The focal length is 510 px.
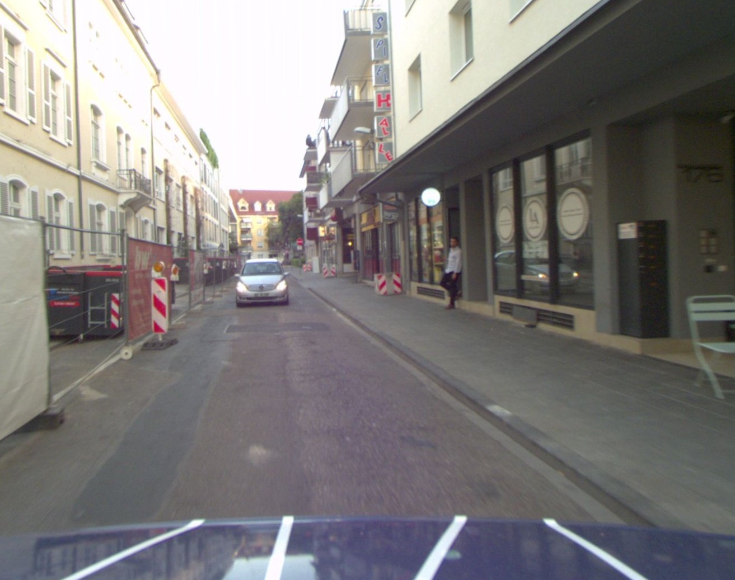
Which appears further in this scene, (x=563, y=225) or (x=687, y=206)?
(x=563, y=225)

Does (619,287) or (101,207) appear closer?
(619,287)

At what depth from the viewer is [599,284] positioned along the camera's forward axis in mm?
7839

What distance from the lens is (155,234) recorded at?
2887 cm

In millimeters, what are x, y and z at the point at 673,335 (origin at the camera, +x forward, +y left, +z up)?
(7348, -3839, -569)

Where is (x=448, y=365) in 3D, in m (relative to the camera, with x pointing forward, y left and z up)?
(7.71, -1.08, -1.08)

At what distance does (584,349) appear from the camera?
330 inches

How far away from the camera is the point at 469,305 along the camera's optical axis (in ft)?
41.5

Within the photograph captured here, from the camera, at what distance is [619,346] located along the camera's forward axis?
7.68 meters

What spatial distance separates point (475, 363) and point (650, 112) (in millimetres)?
3865

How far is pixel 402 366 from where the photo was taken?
804 centimetres

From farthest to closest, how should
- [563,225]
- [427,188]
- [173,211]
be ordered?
[173,211]
[427,188]
[563,225]

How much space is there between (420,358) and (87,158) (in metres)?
16.3

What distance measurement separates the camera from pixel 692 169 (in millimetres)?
7046

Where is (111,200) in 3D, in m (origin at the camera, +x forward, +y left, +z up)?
(20.70, 11.32, 3.90)

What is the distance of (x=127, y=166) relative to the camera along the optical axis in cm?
2417

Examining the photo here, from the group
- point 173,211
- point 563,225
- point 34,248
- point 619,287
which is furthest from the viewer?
point 173,211

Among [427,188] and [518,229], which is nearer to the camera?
[518,229]

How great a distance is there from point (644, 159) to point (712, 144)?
724 millimetres

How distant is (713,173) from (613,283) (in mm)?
1763

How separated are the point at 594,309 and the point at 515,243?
2.50m

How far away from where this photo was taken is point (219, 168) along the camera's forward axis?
2903 inches

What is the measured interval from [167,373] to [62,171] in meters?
12.1
